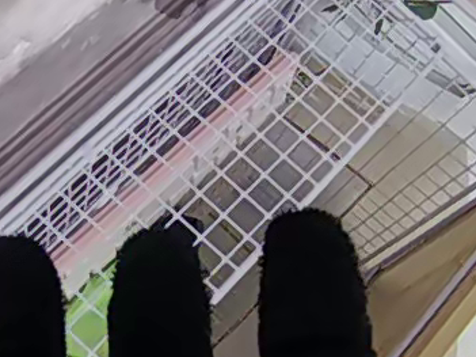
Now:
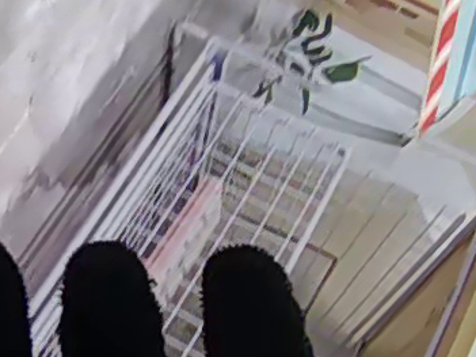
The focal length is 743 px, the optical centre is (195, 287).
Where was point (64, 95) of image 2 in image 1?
out of view
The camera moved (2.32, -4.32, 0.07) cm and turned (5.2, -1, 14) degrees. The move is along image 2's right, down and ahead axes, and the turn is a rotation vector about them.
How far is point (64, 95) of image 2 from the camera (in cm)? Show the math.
Same point in image 1: out of view, so can't triangulate
Depth: about 29.1 cm
